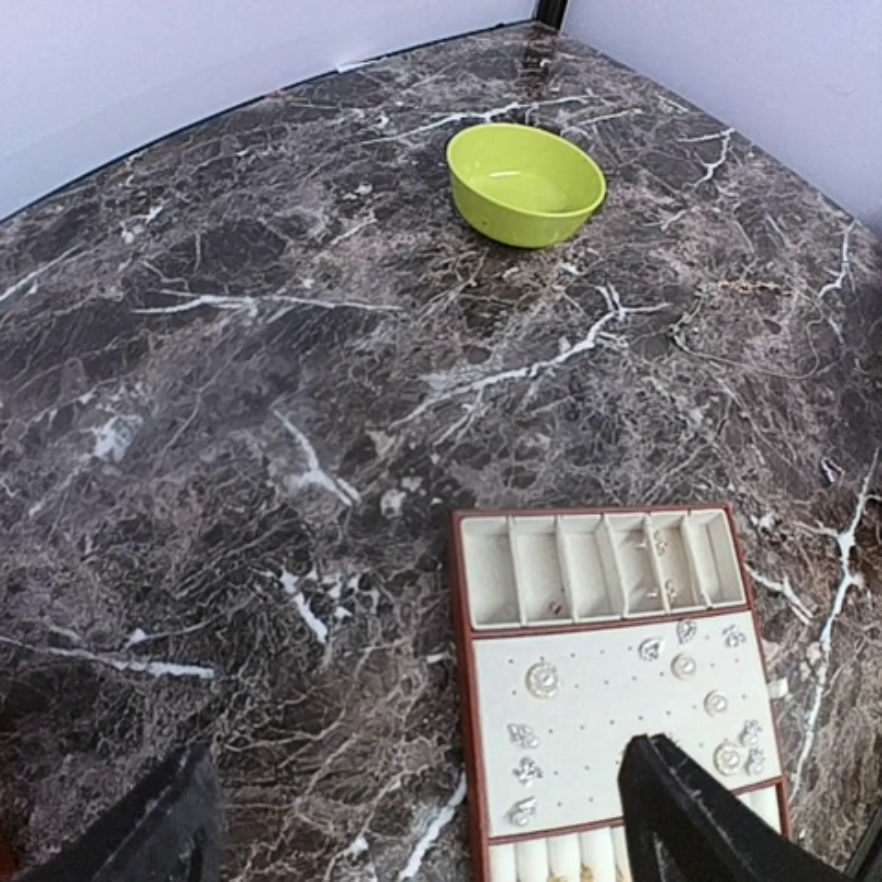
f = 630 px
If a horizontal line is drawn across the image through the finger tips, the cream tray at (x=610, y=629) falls above it.
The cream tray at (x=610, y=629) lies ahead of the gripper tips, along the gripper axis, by 15 centimetres.
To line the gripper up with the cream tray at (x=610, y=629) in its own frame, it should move 9 centimetres to the right and 10 centimetres down.
